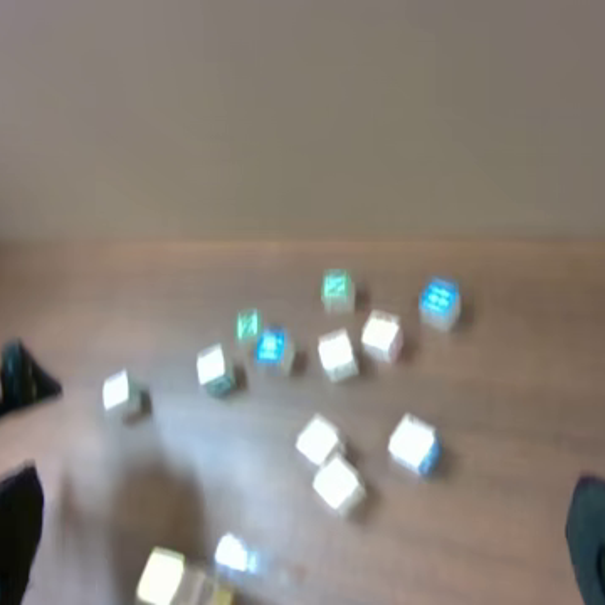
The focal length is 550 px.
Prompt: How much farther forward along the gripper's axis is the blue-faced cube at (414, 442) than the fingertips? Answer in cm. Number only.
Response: 30.0

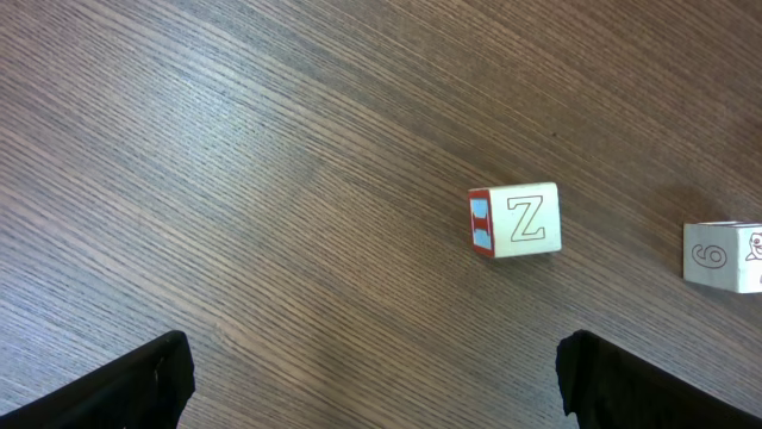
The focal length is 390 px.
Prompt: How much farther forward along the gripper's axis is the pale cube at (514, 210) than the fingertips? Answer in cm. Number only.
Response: 7.7

